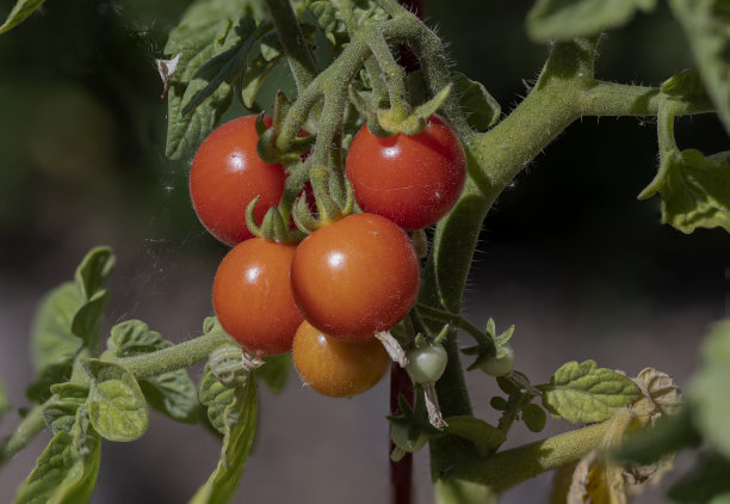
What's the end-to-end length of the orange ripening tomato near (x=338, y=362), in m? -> 0.020
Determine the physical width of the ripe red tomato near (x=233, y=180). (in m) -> 0.027
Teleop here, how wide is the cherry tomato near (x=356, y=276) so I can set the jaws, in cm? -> 2.5
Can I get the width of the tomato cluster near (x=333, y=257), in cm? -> 6.1
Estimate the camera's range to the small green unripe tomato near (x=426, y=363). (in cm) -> 27.7
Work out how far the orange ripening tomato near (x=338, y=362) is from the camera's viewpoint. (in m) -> 0.280
